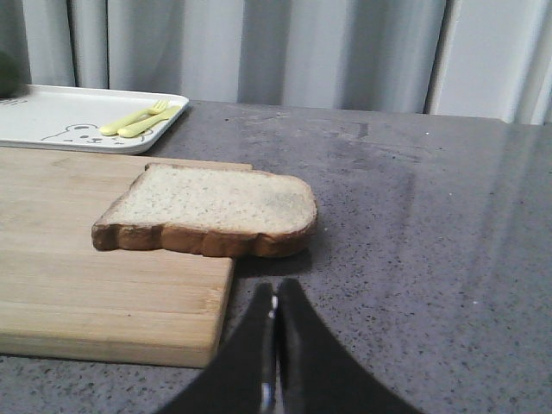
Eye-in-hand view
Relative to my gripper, is the bread at (211, 209) on the left or the right? Relative to my fingers, the bread at (211, 209) is on my left.
How far must the jaws travel forward to reach the level of the bread at (211, 209)? Round it. Measured along the approach axis, the fingertips are short of the bread at (211, 209) by 17 centimeters.
